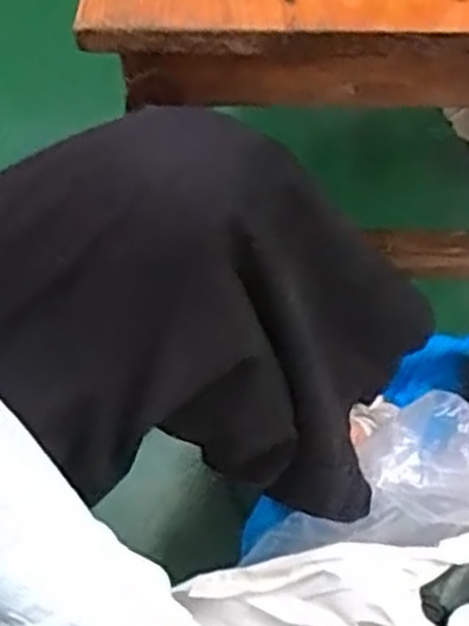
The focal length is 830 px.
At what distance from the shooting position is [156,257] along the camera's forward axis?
0.39m

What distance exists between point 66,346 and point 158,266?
6.0 centimetres

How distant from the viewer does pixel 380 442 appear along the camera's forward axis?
0.60m

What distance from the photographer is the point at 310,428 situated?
486 mm

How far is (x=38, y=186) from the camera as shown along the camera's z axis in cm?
39.0

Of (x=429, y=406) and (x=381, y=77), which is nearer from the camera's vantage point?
(x=381, y=77)

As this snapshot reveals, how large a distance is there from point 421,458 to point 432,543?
65mm

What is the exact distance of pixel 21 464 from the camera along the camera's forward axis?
0.40 meters

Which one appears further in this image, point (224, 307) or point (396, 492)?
point (396, 492)

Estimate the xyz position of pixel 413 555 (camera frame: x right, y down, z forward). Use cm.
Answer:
(12.8, 17.1, 59.9)

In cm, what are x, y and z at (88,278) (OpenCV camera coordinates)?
(-6.8, -1.7, 39.4)

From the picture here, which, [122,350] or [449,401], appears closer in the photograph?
[122,350]

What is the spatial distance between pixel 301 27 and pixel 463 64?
85mm

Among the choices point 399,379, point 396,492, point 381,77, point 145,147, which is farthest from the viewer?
point 399,379

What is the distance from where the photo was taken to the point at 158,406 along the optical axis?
407 mm

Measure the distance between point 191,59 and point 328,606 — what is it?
398 mm

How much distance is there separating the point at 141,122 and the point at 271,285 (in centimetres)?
9.7

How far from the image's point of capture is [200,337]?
393 millimetres

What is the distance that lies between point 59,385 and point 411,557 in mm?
314

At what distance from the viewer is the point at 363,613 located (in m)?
0.60

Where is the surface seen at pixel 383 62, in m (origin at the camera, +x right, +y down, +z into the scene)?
(0.075, -0.127, 0.410)

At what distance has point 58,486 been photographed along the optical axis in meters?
0.41

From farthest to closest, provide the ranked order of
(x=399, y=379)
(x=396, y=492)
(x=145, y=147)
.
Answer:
(x=399, y=379) → (x=396, y=492) → (x=145, y=147)
